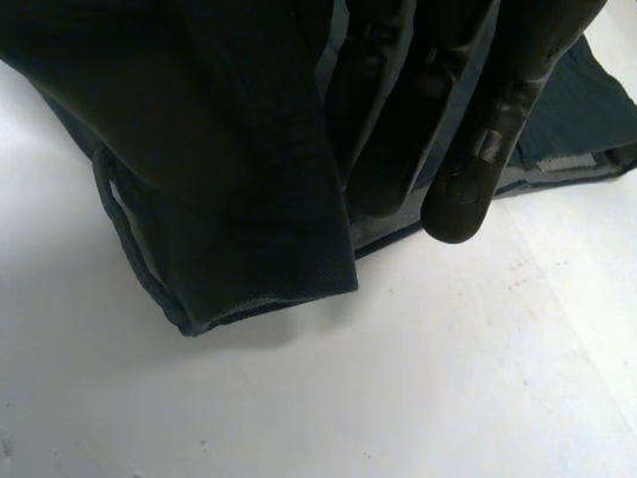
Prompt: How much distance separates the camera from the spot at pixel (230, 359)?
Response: In this image, the depth of the spot at pixel (230, 359) is roughly 5 inches.

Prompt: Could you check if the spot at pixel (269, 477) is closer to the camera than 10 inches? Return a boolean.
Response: True

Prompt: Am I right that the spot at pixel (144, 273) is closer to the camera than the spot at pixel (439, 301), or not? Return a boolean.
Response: True

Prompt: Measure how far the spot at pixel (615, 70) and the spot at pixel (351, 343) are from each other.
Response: The 3D distance between the spot at pixel (615, 70) and the spot at pixel (351, 343) comes to 17 inches.

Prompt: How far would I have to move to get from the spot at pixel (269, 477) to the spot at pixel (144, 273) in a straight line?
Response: The distance separating the spot at pixel (269, 477) and the spot at pixel (144, 273) is roughly 3 inches.

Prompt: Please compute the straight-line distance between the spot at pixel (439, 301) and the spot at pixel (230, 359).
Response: In the real scene, the spot at pixel (439, 301) and the spot at pixel (230, 359) are separated by 4 inches, point to point.

